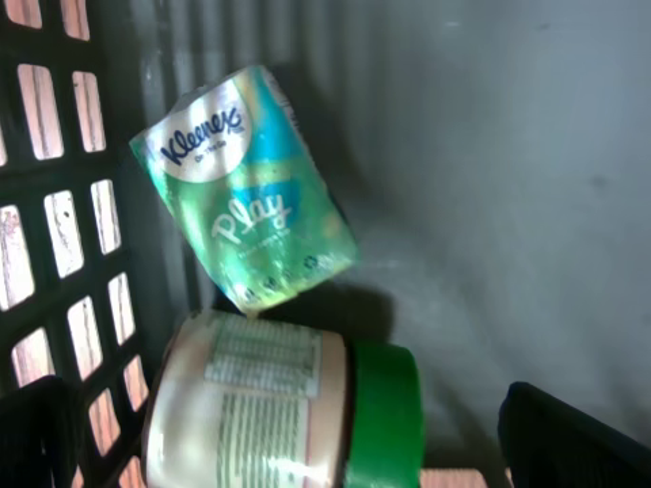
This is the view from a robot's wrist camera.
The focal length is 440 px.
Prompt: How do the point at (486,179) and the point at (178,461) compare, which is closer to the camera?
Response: point at (178,461)

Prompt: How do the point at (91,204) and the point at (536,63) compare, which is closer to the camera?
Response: point at (91,204)

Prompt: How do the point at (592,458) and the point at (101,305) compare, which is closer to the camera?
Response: point at (592,458)

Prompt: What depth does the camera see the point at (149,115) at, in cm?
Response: 15.9

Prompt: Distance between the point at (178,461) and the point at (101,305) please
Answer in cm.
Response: 5.7

